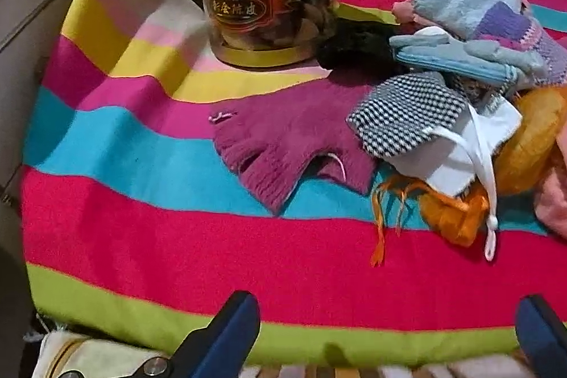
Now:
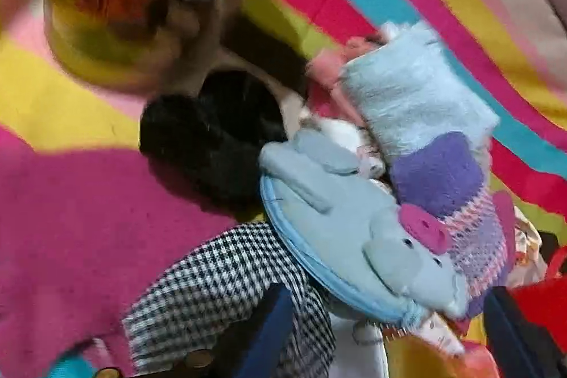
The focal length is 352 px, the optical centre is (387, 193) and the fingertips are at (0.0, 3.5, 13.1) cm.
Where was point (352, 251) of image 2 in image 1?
[458, 51]
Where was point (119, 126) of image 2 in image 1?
[300, 78]
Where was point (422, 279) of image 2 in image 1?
[505, 51]
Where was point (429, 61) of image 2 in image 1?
out of view
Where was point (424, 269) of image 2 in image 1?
[503, 50]
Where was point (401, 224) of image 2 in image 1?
[482, 40]
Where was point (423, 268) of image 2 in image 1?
[502, 50]
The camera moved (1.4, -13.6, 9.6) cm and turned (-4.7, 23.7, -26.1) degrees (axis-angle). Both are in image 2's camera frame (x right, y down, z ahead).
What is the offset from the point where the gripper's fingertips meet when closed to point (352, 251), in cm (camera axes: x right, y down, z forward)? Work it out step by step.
Same point in image 1: (458, 51)
Lens distortion: large, but it mostly cancels out here
With the camera's turn undone = (458, 51) rotated by (4.7, -23.7, 26.1) degrees = (378, 36)
Disparity in y = 36 - 251 = -215 px
Pixels from centre = 36 - 193 = -157 px
Depth = (focal length × move down - pixels from centre × move ahead) / disparity = (352 × (-13.6) - (-157) × 9.6) / (-215) = (-4787.2 - (-1507.2)) / (-215) = -3280 / (-215) = 15.3 cm
Right of the camera = (x - centre x) × depth / focal length = (352 - 387) × 15.3 / 352 = -1.5 cm
Down from the camera = (y - centre y) × depth / focal length = (251 - 193) × 15.3 / 352 = 2.5 cm
From the fingertips = (right, down, depth) - fingertips = (-1.5, 2.5, 15.3) - (0.0, 3.5, 13.1) = (-1.5, -1.0, 2.2) cm
Would closing now pinch that exact spot? no
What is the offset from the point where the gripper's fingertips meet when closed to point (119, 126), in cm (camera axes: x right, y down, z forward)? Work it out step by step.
Same point in image 1: (300, 78)
Lens distortion: large, but it mostly cancels out here
With the camera's turn undone = (300, 78) rotated by (4.7, -23.7, 26.1) degrees = (204, -49)
Disparity in y = -49 - 126 = -175 px
Pixels from centre = -49 - 193 = -242 px
Depth = (focal length × move down - pixels from centre × move ahead) / disparity = (352 × (-13.6) - (-242) × 9.6) / (-175) = (-4787.2 - (-2323.2)) / (-175) = -2464 / (-175) = 14.1 cm
Right of the camera ≈ -13.9 cm
Down from the camera ≈ -3.4 cm
From the fingertips = (right, down, depth) - fingertips = (-13.9, -3.4, 14.1) - (0.0, 3.5, 13.1) = (-13.9, -6.9, 1.0) cm
Would closing now pinch that exact spot? no
